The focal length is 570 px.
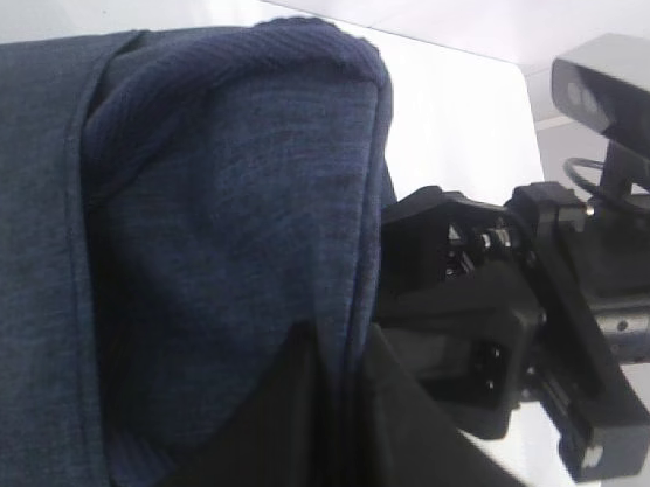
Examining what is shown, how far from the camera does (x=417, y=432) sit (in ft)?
0.233

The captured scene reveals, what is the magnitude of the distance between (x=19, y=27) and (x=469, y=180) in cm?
35.8

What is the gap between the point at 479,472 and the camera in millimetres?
64

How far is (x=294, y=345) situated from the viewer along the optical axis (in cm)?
9.5

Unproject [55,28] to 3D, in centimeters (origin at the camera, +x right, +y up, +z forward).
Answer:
(-12.0, 9.6, 25.2)

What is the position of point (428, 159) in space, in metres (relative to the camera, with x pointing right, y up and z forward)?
(0.082, 0.067, 0.450)

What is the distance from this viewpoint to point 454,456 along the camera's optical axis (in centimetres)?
6.7

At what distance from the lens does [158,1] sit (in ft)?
0.944

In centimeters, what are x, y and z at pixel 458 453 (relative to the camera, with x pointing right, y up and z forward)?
(1.5, -2.4, 6.7)

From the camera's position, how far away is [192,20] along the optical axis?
0.990ft

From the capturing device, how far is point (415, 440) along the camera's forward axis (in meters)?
0.069

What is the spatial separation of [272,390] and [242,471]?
0.017 m

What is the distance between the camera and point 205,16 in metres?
0.309

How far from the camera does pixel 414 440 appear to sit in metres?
0.069
